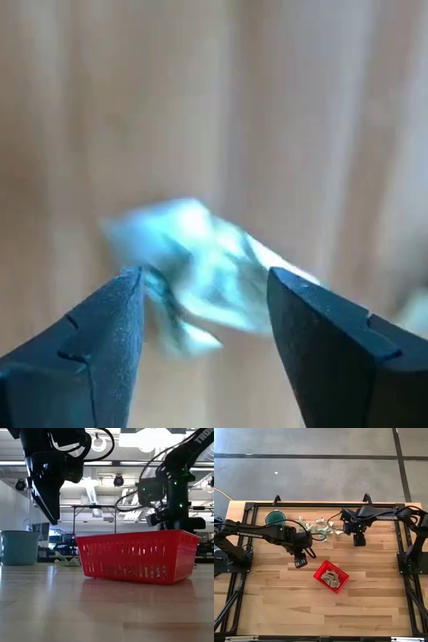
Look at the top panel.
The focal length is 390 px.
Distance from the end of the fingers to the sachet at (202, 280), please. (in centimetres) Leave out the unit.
2.8
